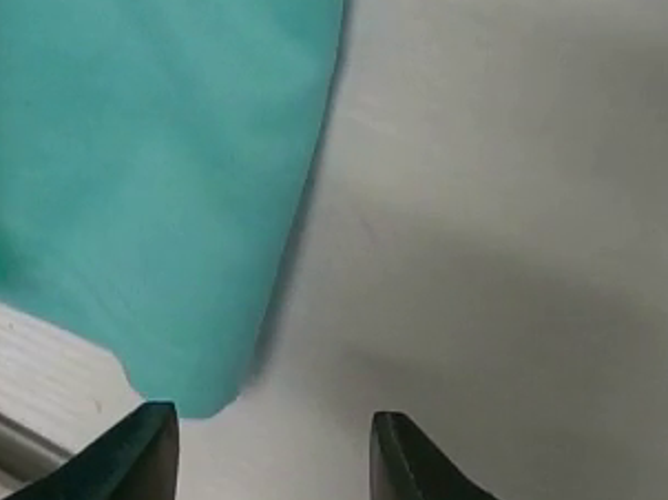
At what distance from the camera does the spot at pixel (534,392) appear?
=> 0.177 meters
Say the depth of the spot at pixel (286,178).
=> 0.175 meters
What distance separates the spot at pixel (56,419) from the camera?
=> 0.249 meters
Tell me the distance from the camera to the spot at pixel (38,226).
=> 0.211 meters
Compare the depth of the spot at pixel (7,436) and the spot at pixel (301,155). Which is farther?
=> the spot at pixel (7,436)
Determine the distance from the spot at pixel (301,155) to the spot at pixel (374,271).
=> 0.028 meters
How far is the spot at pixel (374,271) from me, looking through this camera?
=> 0.180 meters
